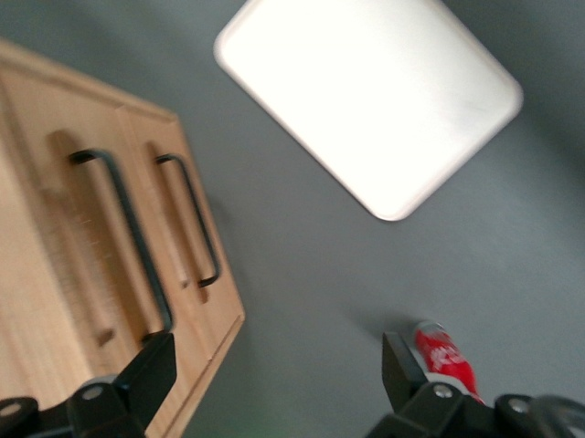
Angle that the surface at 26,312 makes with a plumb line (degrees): 39 degrees
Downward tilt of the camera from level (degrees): 81 degrees
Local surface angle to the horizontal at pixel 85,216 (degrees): 90 degrees
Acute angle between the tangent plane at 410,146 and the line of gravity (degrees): 90 degrees
